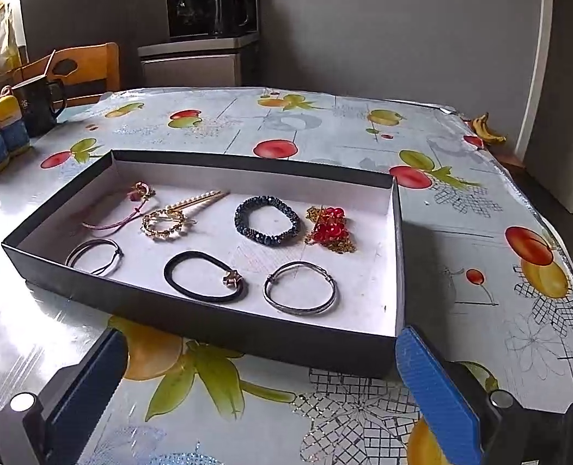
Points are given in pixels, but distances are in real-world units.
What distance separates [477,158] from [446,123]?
0.485 feet

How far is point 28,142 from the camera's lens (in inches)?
18.07

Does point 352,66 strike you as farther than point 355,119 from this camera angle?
Yes

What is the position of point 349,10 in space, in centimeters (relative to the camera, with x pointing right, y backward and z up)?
(27.9, -114.2, 91.1)

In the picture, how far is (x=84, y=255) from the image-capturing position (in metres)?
0.24

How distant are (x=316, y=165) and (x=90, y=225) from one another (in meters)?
0.21

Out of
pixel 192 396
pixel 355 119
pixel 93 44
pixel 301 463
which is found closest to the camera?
pixel 301 463

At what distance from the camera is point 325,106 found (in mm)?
562

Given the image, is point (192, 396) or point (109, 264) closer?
point (192, 396)

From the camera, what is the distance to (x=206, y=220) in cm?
28.4

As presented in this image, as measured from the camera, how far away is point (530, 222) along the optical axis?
30.1 cm

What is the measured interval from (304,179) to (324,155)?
11.3cm

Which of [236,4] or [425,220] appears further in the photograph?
[236,4]

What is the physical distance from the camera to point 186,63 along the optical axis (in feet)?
3.45

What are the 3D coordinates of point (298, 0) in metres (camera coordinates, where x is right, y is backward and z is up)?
(0.071, -1.150, 0.960)

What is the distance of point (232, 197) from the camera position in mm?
313

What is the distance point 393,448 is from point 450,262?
160 mm

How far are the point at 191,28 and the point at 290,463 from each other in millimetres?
1535

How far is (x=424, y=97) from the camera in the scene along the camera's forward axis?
130.7 centimetres

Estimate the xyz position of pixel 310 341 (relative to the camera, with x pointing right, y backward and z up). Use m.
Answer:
(0.013, -0.162, -0.055)

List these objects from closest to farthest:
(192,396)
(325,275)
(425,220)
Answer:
(192,396) < (325,275) < (425,220)

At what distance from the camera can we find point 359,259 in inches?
9.82

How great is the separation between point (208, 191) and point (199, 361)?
18.6 cm
